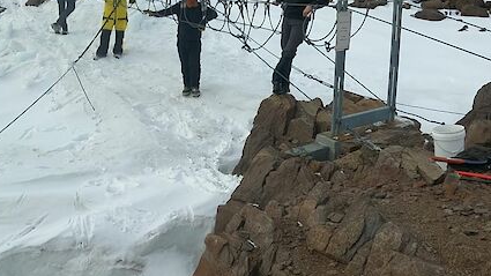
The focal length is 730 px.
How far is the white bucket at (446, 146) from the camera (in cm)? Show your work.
Endpoints: (445, 124), (445, 169)
True size: about 38.4 cm
Size in pixels = 169 - 124 = 45 px
Distance = focal length * true size / size in pixels = 730 * 38.4 / 45 = 622.9 cm
